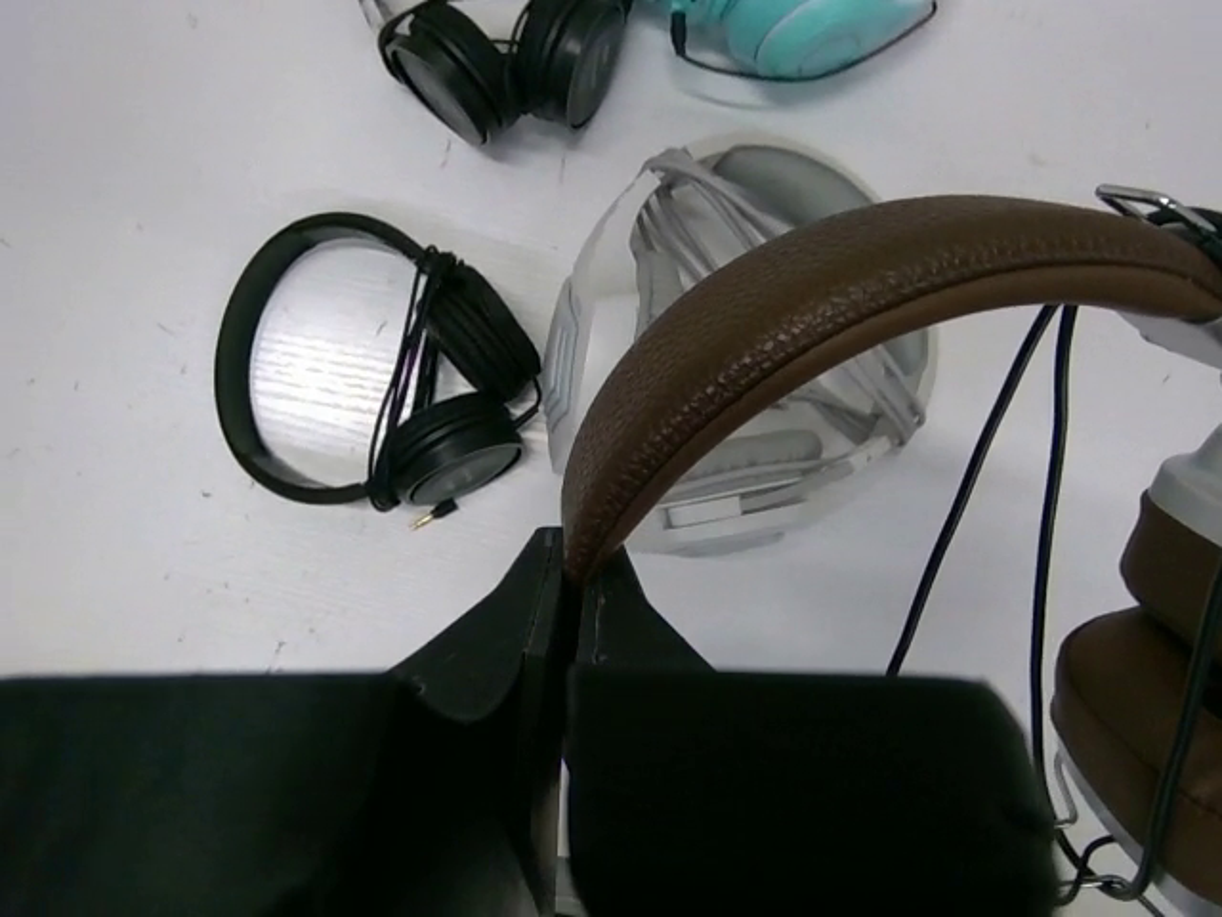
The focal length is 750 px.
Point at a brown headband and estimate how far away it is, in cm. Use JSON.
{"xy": [881, 272], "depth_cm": 9.7}
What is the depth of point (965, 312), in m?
0.098
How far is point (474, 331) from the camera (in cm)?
35.0
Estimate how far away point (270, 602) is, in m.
0.410
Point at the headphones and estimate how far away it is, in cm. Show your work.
Location: (548, 75)
Opposite edges: (390, 72), (611, 72)
Size in the image = 611 - 390 = 221 px
Real size ≈ 11.4 cm
Depth = focal length * real size / size in the image = 750 * 11.4 / 221 = 38.7 cm
